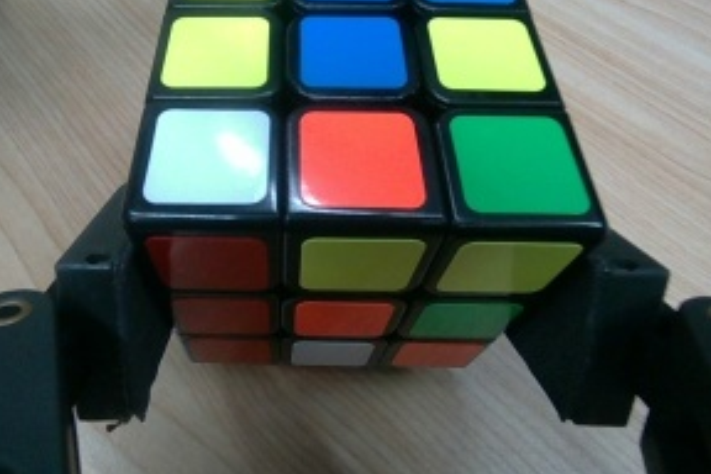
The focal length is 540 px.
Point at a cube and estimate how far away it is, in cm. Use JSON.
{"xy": [349, 102], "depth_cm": 6.3}
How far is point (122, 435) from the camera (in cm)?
10.8
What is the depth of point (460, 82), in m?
0.064
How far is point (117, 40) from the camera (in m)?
0.178
